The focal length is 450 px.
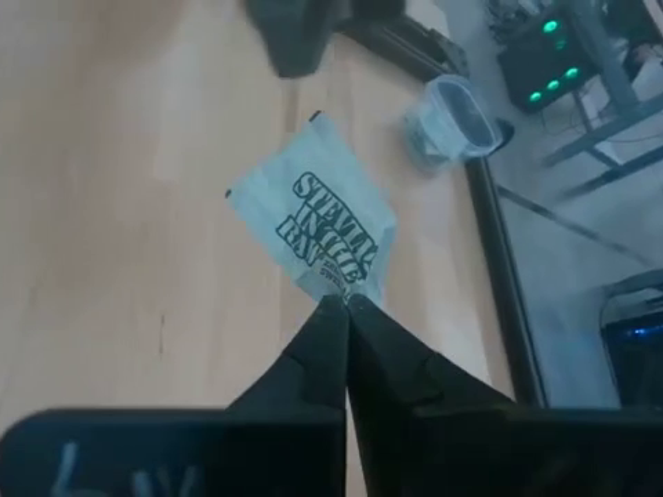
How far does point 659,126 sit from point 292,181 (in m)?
3.652

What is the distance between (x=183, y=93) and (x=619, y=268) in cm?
338.6

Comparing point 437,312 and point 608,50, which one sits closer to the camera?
point 437,312

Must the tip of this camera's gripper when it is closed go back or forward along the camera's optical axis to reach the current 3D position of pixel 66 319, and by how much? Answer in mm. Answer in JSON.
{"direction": "forward", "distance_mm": 94}

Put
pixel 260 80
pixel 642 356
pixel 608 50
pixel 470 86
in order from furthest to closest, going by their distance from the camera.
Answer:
pixel 608 50
pixel 642 356
pixel 470 86
pixel 260 80

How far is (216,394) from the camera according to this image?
238mm

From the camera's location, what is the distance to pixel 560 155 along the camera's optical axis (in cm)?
309.4

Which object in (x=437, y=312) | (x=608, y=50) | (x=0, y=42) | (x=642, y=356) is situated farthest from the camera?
(x=608, y=50)

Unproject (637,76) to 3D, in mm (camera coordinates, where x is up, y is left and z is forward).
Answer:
(1006, -1779, 2784)

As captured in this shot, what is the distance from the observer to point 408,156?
1.478ft

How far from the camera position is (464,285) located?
0.428 m

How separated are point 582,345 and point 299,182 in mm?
2601

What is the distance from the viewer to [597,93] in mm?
3009

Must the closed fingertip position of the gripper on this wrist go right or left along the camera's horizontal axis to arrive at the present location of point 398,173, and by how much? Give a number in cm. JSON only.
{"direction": "right", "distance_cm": 6.2}

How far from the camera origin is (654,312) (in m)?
2.345

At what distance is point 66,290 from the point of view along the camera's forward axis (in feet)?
0.685

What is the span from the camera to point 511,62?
310.2 centimetres

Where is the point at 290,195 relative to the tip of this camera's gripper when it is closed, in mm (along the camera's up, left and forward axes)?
(32, 10, 7)

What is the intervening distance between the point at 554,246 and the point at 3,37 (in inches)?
107.71

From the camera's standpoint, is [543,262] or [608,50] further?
[608,50]

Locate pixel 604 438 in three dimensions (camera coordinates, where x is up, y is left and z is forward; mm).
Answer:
(-15, -21, 37)

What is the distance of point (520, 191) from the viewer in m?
2.573

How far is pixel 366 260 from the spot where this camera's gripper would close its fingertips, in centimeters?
1.9

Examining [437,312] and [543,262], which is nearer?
[437,312]

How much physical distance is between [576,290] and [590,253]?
44.1 centimetres

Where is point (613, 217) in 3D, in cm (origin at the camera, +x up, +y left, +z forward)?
(21.8, -197.1, 333.4)

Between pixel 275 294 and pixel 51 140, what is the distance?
0.517 ft
